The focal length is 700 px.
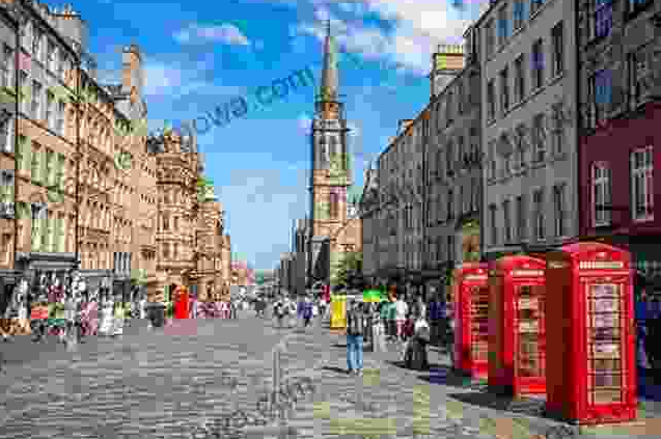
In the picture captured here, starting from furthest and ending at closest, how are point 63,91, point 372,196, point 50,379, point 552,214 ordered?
1. point 372,196
2. point 63,91
3. point 552,214
4. point 50,379

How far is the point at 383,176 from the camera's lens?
231ft

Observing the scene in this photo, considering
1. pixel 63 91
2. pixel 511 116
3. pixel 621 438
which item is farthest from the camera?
pixel 63 91

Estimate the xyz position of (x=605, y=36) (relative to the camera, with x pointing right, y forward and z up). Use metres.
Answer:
(8.97, 22.87, 5.95)

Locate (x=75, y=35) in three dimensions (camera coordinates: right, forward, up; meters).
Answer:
(-17.69, 48.58, 12.73)

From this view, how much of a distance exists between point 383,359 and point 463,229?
18.1 meters

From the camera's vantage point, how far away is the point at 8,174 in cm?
3414

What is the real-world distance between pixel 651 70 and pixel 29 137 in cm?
3030

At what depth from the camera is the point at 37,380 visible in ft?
55.6

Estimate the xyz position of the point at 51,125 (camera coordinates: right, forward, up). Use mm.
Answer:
(-16210, 40726, 5484)

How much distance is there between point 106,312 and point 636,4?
2620 centimetres

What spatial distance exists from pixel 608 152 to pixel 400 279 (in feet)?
117

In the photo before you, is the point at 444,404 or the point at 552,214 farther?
the point at 552,214

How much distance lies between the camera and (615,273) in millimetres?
11255

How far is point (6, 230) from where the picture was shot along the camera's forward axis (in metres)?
33.6

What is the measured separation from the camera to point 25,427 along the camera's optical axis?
11.1 meters

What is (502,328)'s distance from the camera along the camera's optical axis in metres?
13.8

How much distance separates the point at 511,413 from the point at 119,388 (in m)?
8.47

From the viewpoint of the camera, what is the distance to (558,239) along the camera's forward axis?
26.7m

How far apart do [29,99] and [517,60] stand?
24.9 metres

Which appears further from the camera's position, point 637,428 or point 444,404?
point 444,404

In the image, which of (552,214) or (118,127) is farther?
(118,127)

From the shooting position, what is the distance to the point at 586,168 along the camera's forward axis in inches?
962
